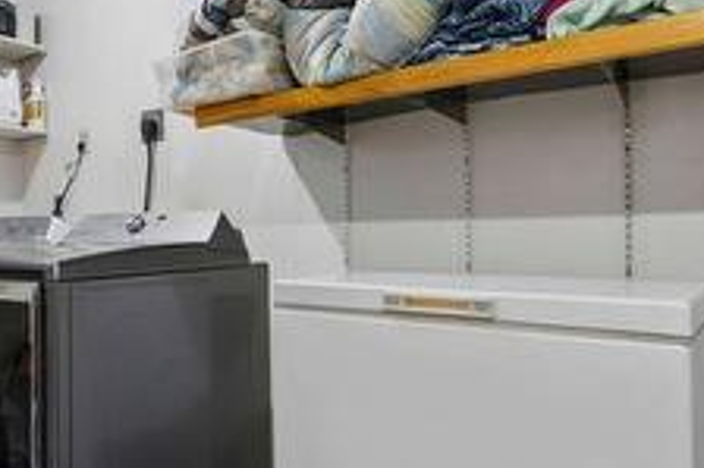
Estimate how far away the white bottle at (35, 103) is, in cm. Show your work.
Opposite edges: (37, 78), (34, 129)
Actual size ~ 24.4 cm
Size in pixels = sqrt((37 - 34)**2 + (129 - 78)**2) = 51 px
Focal length ~ 660 px
Distance = focal length * actual size / size in pixels = 660 * 24.4 / 51 = 315.8 cm
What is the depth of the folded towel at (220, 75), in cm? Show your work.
Opposite edges: (162, 84), (285, 55)
Actual size ~ 34.3 cm
Size in pixels = sqrt((285 - 162)**2 + (84 - 55)**2) = 126 px
Distance = focal length * actual size / size in pixels = 660 * 34.3 / 126 = 179.7 cm
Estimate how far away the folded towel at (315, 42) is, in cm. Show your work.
Opposite edges: (315, 9), (315, 86)
Actual size ~ 19.7 cm
Size in pixels = 86 - 9 = 77 px
Distance = focal length * actual size / size in pixels = 660 * 19.7 / 77 = 168.9 cm
